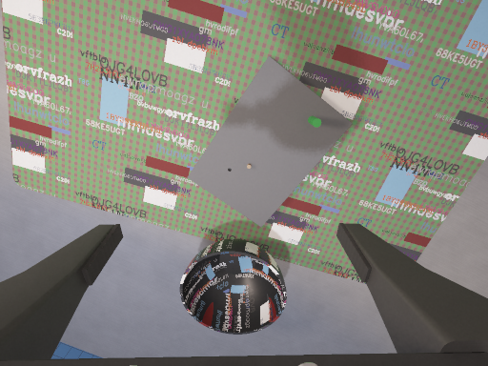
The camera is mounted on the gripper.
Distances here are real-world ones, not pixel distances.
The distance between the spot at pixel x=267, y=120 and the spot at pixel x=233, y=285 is 28.1 cm.
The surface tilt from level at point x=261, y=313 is 78 deg.
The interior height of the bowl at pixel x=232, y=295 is 7.7 cm.
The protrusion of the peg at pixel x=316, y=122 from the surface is 3.1 cm.
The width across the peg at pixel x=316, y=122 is 1.0 cm.
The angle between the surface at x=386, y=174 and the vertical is 90 deg.
